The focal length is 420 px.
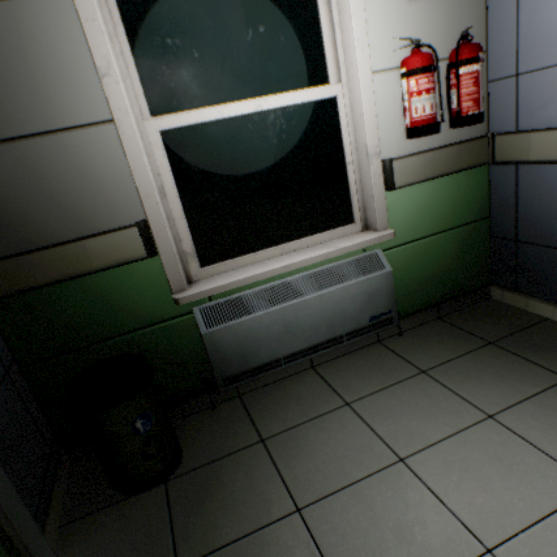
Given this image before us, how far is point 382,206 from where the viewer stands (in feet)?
8.39

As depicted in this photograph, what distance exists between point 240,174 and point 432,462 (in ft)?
5.74

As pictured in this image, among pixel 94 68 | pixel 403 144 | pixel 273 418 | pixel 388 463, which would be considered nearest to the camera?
pixel 388 463

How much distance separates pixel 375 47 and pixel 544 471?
2.21 m

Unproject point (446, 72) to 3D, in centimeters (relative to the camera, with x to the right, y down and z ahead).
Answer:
(98, -118, 248)

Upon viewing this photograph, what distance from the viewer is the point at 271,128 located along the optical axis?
238cm

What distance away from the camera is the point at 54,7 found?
1.87 m

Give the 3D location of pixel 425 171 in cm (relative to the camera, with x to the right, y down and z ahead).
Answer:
(90, -64, 256)

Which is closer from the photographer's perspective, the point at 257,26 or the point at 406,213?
the point at 257,26

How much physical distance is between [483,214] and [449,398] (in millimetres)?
1413

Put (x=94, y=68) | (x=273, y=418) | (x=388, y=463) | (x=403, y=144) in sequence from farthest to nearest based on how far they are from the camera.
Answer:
(x=403, y=144), (x=273, y=418), (x=94, y=68), (x=388, y=463)

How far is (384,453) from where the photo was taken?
1819 mm

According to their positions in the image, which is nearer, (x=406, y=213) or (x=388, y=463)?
(x=388, y=463)

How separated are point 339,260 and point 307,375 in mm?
747

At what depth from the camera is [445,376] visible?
226 cm

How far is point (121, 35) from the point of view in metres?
2.10

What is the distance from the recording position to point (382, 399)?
7.17 ft

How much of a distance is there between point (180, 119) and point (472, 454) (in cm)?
210

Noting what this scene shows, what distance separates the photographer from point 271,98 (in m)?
2.33

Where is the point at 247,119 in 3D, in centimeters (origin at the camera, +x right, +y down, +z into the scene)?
(-16, -84, 233)

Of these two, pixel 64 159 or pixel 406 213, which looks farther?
pixel 406 213

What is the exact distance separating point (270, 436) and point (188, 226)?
1214 millimetres

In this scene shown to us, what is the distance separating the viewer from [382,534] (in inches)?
56.9
